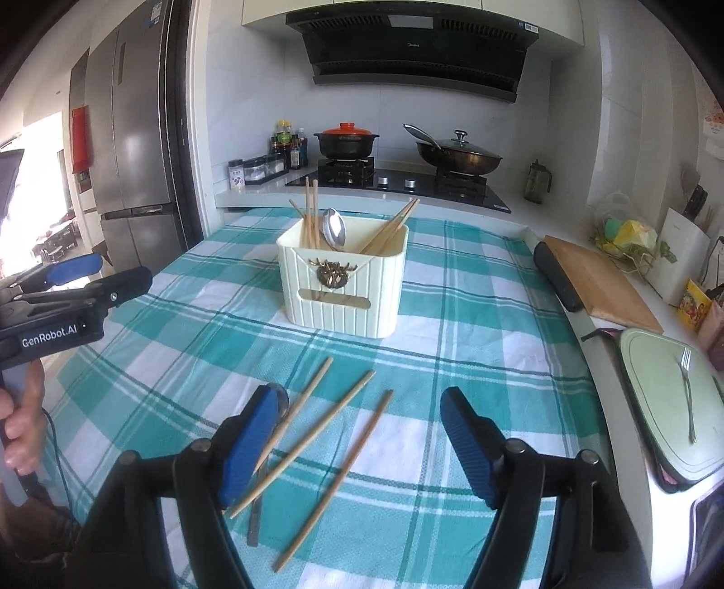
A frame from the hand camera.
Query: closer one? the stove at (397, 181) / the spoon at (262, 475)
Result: spoon
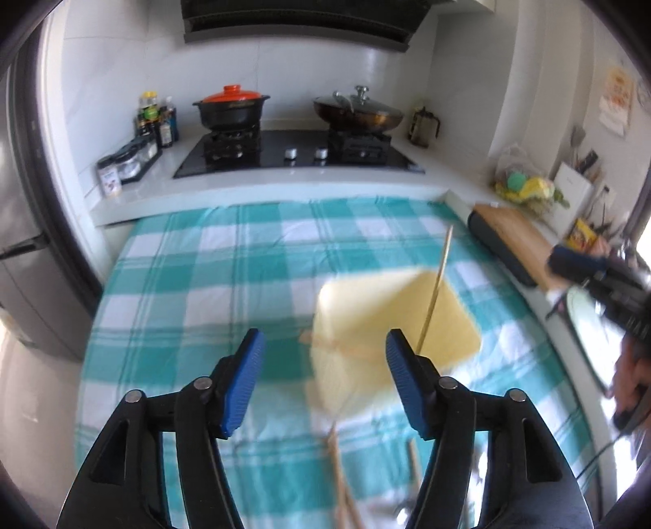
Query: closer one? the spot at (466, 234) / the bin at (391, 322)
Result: bin at (391, 322)
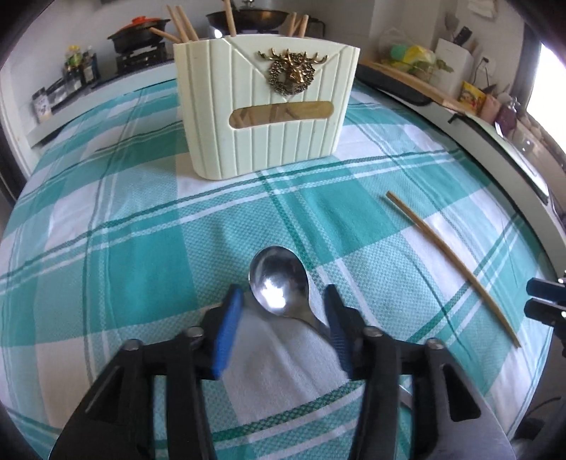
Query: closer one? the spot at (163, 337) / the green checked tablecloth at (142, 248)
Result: spot at (163, 337)
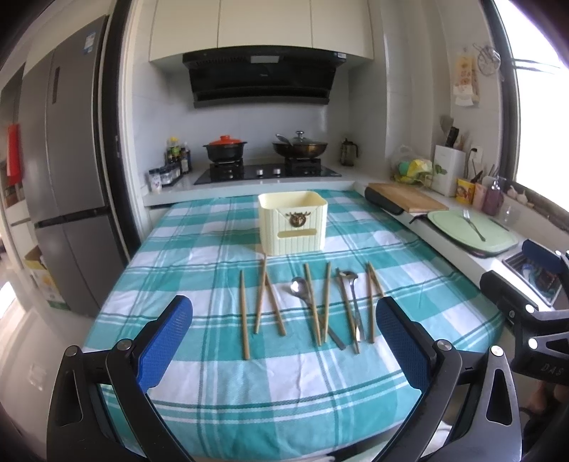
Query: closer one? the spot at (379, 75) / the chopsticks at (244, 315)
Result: chopsticks at (244, 315)
